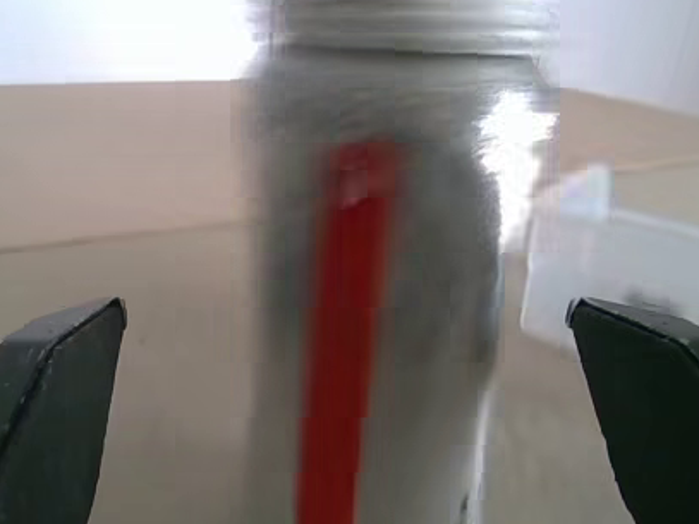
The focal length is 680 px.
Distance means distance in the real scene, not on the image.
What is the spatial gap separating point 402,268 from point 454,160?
0.017m

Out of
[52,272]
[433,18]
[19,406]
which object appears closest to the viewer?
[19,406]

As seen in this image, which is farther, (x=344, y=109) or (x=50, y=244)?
(x=50, y=244)

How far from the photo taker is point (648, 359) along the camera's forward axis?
0.087 m

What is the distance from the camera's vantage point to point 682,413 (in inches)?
3.12

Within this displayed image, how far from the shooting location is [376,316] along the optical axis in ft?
0.348

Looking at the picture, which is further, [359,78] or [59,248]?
[59,248]

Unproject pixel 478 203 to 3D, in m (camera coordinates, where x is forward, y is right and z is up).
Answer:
(0.097, 0.018, 0.008)

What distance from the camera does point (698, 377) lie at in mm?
78

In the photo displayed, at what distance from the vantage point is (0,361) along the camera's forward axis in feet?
0.233

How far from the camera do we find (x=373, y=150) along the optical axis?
92 millimetres

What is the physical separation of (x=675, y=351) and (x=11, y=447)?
0.074m

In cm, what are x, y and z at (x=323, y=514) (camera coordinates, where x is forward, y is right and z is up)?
(11.5, -0.4, -4.4)

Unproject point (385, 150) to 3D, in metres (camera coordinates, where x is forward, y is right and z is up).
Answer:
(0.092, 0.005, 0.015)

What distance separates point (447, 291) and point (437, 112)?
2.8 cm

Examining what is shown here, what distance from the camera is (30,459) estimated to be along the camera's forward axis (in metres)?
0.064

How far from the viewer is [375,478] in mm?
114

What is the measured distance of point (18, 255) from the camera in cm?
24.8

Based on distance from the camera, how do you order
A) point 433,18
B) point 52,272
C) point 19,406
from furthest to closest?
1. point 52,272
2. point 433,18
3. point 19,406

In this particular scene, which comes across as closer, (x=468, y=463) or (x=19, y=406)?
(x=19, y=406)

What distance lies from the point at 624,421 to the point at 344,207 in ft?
0.150

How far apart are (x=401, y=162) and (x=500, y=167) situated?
0.045 feet
